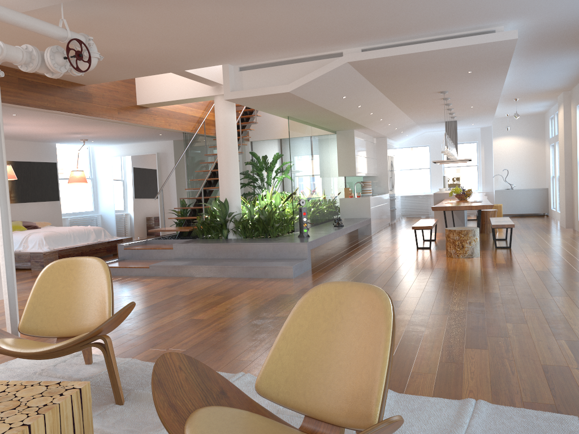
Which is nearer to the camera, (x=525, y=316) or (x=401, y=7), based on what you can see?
(x=525, y=316)

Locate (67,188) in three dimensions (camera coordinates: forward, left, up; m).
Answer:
(11.75, 5.20, 0.67)

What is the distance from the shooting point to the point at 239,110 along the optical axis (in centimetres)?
1094

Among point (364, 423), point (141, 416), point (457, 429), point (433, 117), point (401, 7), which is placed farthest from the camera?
point (433, 117)

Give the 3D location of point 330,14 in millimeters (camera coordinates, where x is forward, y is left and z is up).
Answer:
(4689, -383, 1890)

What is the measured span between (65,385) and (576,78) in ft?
30.6

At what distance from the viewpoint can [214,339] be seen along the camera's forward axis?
378cm

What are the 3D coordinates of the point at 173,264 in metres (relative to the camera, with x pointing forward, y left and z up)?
(6.78, 1.56, -0.65)

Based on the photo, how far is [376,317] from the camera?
180cm

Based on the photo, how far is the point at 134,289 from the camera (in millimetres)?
5987

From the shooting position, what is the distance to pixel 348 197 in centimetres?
1130

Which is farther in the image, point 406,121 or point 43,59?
point 406,121

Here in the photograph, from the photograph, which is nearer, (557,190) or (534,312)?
(534,312)

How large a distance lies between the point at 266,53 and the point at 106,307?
3876 millimetres

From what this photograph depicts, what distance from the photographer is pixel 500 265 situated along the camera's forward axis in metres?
6.30

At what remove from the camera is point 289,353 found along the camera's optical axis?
195cm

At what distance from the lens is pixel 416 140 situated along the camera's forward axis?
598 inches

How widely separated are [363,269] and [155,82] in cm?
445

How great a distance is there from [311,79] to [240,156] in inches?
244

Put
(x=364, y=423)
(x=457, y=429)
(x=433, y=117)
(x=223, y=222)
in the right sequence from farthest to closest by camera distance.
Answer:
1. (x=433, y=117)
2. (x=223, y=222)
3. (x=457, y=429)
4. (x=364, y=423)

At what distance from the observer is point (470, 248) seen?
6978 millimetres

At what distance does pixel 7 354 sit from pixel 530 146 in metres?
13.9

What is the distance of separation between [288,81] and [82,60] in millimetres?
2749
